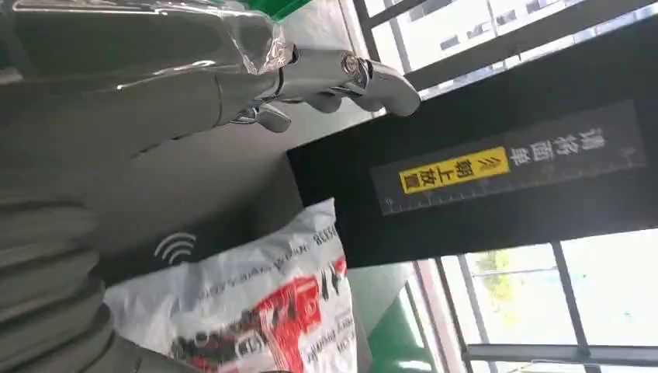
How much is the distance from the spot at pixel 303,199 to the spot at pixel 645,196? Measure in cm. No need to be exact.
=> roughly 30 centimetres
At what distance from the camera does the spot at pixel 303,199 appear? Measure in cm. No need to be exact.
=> roughly 39 centimetres
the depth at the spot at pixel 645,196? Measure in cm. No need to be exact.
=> roughly 25 centimetres
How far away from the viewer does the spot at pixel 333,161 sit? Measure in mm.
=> roughly 360 millimetres
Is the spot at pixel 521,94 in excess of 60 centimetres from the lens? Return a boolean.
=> false
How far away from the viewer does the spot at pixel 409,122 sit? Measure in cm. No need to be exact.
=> roughly 31 centimetres
